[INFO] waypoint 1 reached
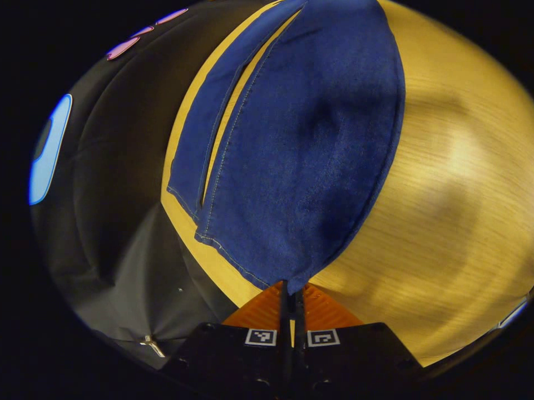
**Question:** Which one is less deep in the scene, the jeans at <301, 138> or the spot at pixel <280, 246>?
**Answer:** the jeans at <301, 138>

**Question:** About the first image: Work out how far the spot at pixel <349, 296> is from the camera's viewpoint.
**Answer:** 10.4 centimetres

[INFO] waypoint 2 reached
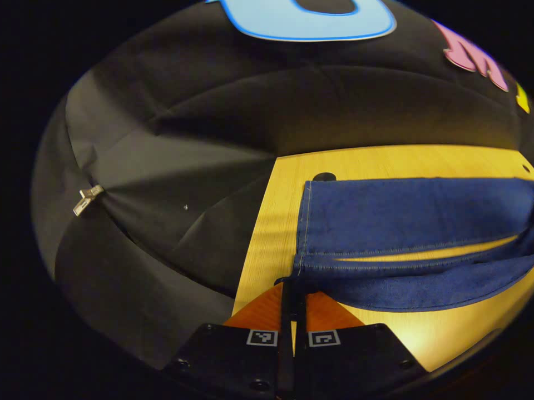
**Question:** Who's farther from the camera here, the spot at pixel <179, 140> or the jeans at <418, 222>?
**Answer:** the spot at pixel <179, 140>

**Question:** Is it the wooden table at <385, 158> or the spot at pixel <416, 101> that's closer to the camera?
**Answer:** the spot at pixel <416, 101>

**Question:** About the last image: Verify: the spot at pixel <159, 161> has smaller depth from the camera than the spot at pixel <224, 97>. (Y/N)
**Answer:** N

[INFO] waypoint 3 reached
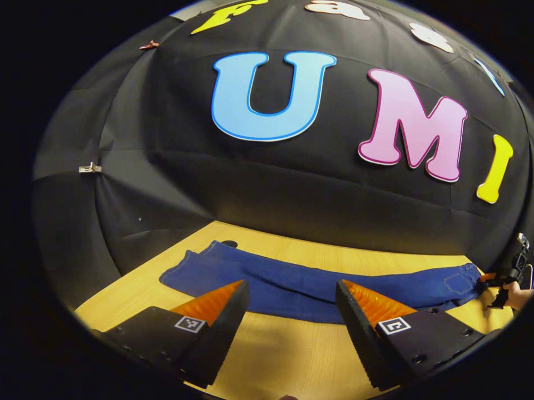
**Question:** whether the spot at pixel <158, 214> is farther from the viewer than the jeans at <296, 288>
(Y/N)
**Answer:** Y

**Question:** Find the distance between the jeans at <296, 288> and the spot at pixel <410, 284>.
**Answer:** 31.0 centimetres

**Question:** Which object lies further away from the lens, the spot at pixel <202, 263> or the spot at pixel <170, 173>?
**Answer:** the spot at pixel <170, 173>

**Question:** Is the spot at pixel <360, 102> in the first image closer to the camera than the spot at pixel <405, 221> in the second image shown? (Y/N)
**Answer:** Y

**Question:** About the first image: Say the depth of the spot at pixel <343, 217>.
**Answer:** 10.5 centimetres

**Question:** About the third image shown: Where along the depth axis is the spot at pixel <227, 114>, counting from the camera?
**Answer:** 43.2 centimetres

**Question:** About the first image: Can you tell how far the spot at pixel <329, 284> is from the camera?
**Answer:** 11.7 centimetres

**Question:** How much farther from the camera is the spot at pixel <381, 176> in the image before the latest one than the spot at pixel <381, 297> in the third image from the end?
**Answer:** 25.2 centimetres

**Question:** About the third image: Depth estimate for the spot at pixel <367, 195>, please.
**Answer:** 42.5 centimetres

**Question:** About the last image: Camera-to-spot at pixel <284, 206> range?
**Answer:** 54.1 centimetres

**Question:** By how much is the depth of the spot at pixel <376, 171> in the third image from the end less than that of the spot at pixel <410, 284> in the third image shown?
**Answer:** 21.9 centimetres

